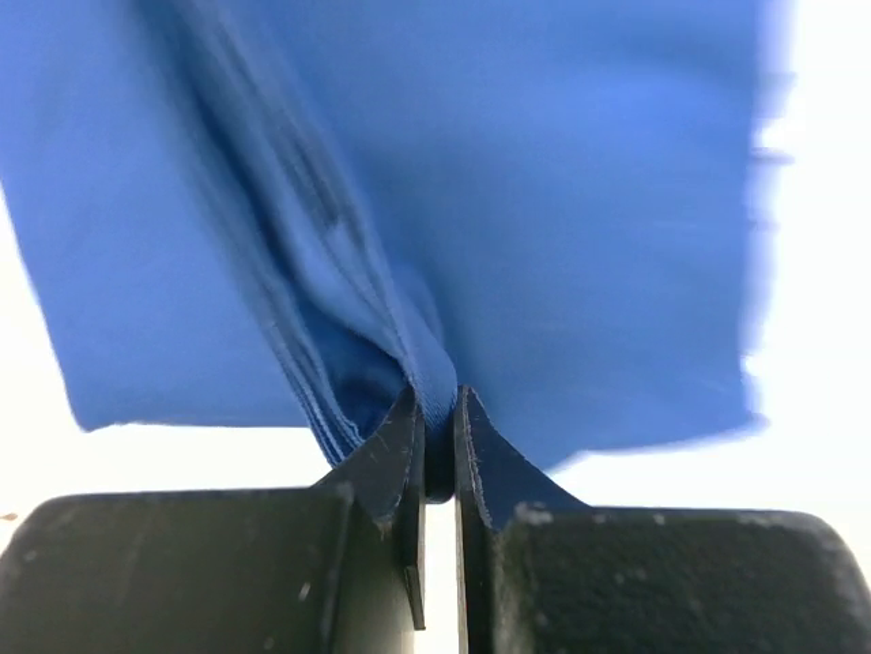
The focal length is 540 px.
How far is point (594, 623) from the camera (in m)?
0.029
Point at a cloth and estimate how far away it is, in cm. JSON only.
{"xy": [534, 180], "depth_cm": 19.6}
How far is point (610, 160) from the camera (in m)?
0.195
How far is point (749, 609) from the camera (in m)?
0.030
